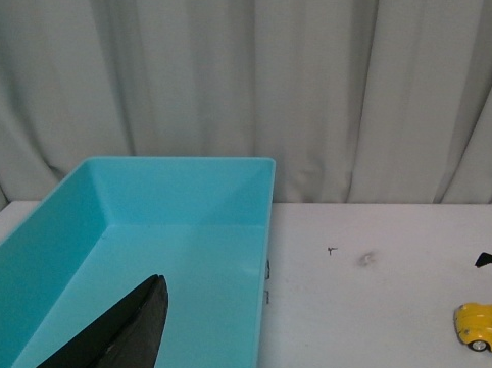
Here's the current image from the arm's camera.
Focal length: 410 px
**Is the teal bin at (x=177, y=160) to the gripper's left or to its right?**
left

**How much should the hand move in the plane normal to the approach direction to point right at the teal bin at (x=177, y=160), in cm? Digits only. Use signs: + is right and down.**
[-14.7, 15.0]

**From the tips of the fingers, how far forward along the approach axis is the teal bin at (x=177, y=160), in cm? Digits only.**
38.3

